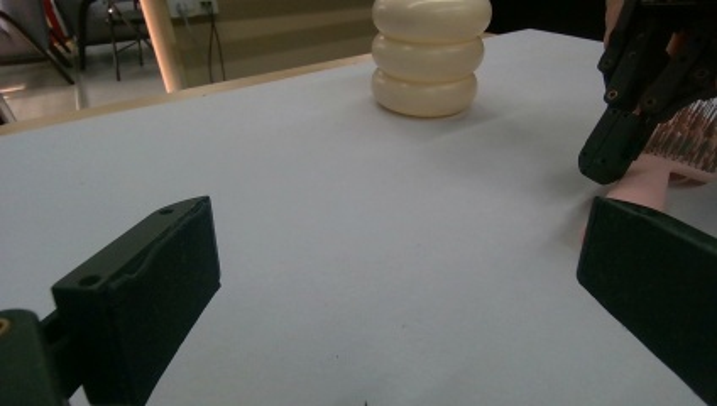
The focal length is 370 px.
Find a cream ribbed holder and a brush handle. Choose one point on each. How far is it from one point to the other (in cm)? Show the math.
Cream ribbed holder: at (426, 49), depth ≈ 30.5 cm
Brush handle: at (641, 188), depth ≈ 20.8 cm
Gap across the image ≈ 15.9 cm
Depth gap = 30.5 − 20.8 = 9.7 cm
Total distance = √(gap across the image² + depth gap²) = √(15.9² + 9.7²) = 18.6 cm
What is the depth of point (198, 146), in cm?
29.9
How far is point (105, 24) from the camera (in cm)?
274.4
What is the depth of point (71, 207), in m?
0.232
